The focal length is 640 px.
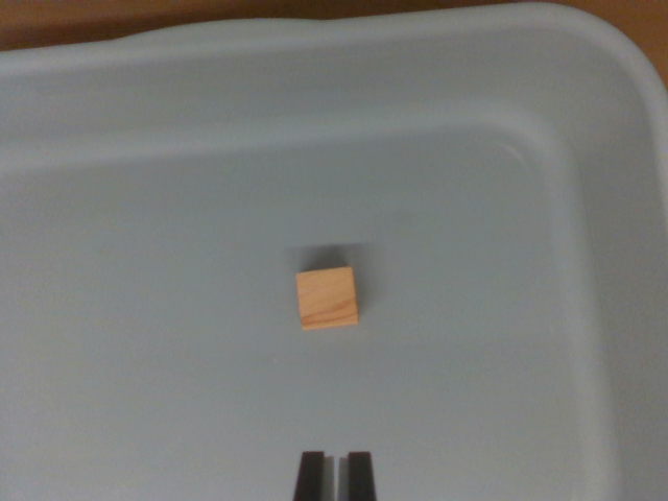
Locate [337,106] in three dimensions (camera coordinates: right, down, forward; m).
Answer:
(-0.001, -0.124, 0.527)

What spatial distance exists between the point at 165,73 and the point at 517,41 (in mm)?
240

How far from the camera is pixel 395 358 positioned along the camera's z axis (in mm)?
523

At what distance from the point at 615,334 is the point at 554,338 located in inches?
1.92

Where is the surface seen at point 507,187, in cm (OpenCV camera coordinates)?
(14.2, -5.9, 53.5)

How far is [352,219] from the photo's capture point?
0.530 m

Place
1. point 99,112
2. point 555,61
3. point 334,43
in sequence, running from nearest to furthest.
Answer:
point 334,43, point 555,61, point 99,112

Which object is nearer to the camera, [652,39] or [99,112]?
[99,112]

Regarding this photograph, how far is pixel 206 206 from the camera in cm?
52.8

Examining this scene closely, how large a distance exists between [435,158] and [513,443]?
0.242 meters

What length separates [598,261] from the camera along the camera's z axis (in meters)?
0.507

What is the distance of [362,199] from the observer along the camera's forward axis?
0.532 meters

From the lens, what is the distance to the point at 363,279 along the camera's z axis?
527 millimetres

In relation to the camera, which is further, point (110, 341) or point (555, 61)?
point (110, 341)

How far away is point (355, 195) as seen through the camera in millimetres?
532

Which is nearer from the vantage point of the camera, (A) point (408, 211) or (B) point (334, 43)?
(B) point (334, 43)

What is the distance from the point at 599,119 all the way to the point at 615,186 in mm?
50

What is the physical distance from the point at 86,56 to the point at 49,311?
214mm

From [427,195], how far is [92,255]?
28.0cm

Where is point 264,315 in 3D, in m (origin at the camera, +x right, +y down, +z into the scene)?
(-0.061, 0.048, 0.523)

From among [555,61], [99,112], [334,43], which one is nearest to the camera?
[334,43]

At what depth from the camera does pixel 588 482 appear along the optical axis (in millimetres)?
516

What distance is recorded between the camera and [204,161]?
0.530 meters
